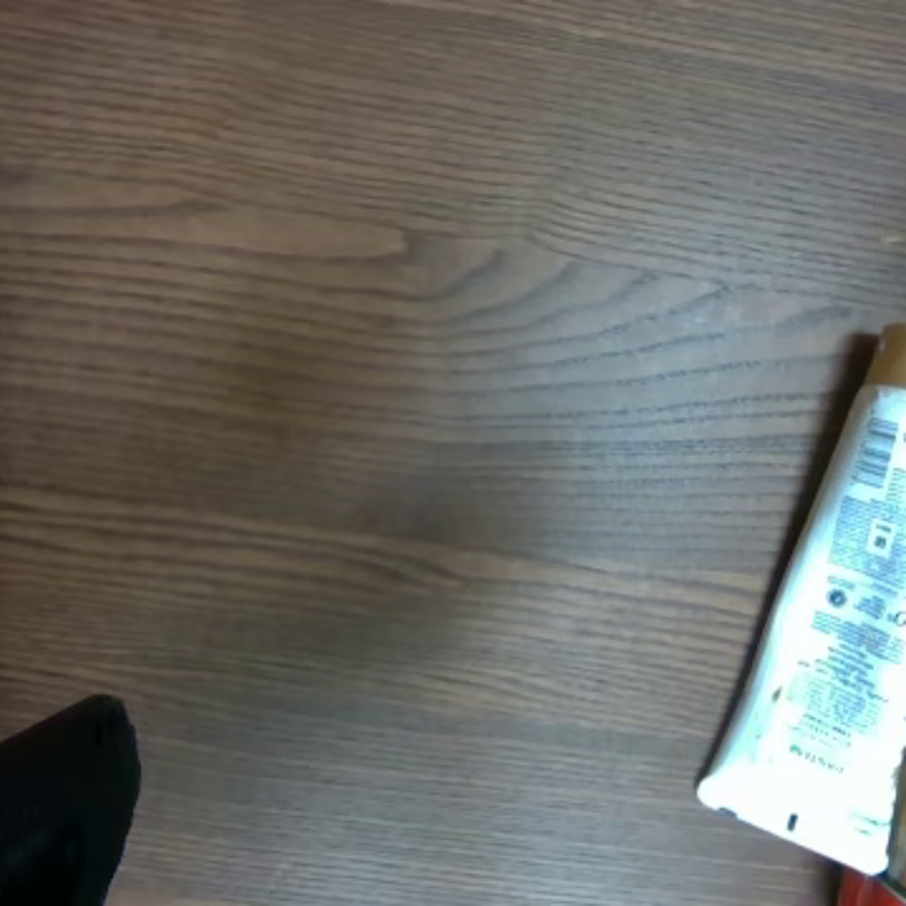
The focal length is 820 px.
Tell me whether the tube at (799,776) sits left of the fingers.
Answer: no
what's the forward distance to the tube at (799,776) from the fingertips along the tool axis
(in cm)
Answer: 17
